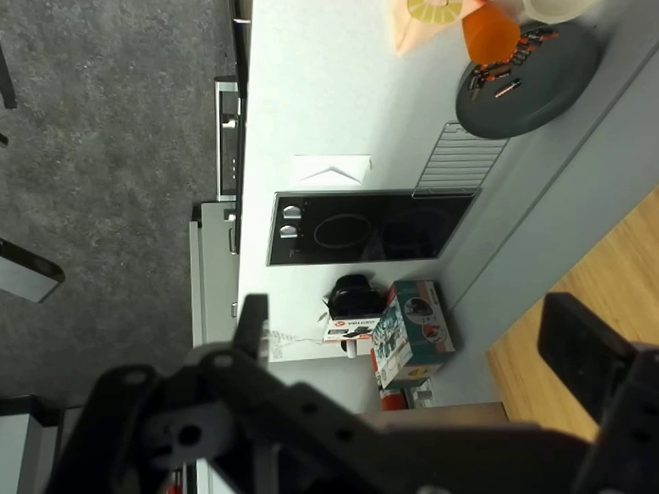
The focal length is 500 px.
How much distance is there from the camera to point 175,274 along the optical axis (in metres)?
3.063

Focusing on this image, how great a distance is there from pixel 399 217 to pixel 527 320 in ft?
2.405

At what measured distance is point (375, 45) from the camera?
2.837ft

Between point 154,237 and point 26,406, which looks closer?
point 154,237

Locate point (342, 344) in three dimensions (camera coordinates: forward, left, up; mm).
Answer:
(1868, -47, -363)

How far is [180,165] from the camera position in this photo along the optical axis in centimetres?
226.9

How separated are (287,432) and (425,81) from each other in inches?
37.41

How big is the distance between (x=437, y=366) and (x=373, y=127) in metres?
0.831

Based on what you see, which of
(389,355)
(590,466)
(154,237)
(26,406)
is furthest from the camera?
(26,406)

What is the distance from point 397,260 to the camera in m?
1.498

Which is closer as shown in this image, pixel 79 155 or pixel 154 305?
pixel 79 155

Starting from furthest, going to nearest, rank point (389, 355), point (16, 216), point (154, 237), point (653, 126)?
1. point (154, 237)
2. point (16, 216)
3. point (389, 355)
4. point (653, 126)

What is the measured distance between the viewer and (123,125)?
2017 millimetres

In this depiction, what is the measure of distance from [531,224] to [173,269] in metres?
2.324

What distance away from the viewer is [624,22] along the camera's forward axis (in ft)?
2.995

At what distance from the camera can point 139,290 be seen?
3152mm

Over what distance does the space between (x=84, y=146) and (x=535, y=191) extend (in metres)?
1.779

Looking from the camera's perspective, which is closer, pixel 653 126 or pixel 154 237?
pixel 653 126

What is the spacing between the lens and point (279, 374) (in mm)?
1958

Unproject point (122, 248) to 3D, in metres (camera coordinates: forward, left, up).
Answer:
(2.746, 1.153, -0.010)

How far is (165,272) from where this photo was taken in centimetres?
301.6

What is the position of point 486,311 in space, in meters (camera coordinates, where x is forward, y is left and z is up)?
(1.368, -0.417, -0.172)

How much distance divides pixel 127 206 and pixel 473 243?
1.761 meters
